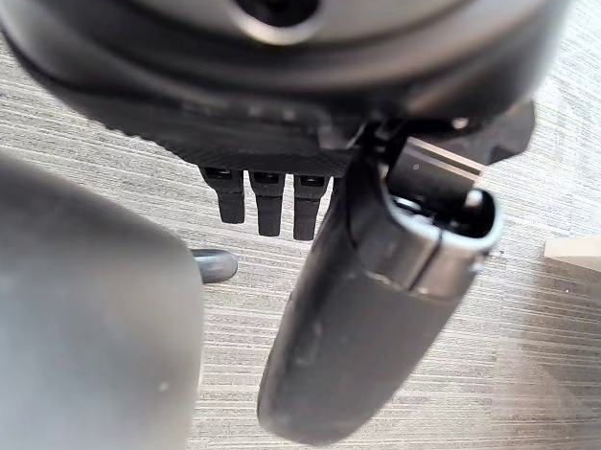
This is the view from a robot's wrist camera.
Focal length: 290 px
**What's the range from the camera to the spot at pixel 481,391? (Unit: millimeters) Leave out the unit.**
804

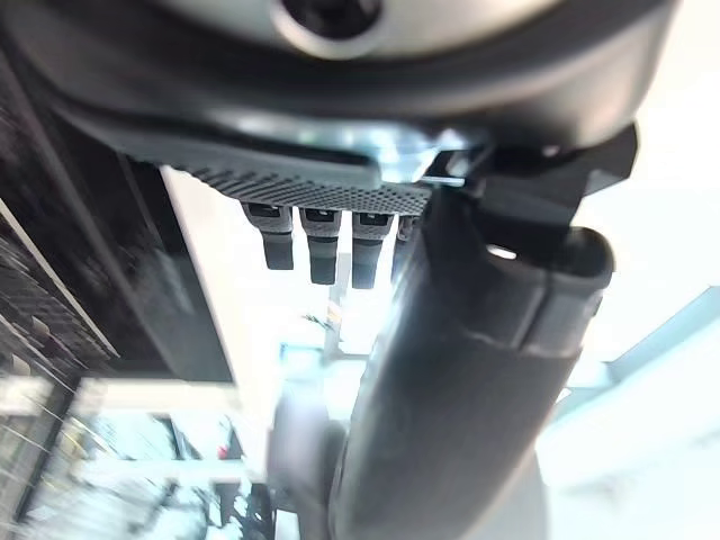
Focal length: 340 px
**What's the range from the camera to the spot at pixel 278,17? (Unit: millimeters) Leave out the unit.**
39

